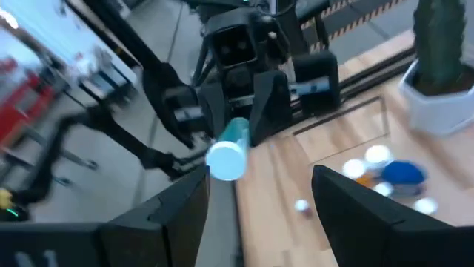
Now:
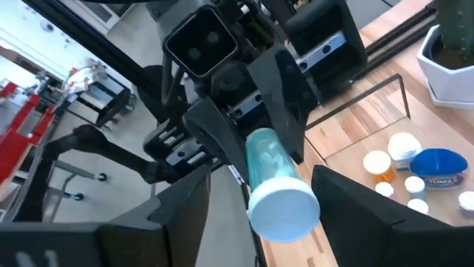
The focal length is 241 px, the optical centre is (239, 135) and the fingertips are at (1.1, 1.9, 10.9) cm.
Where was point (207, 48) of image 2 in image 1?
[236, 50]
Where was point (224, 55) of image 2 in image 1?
[245, 59]
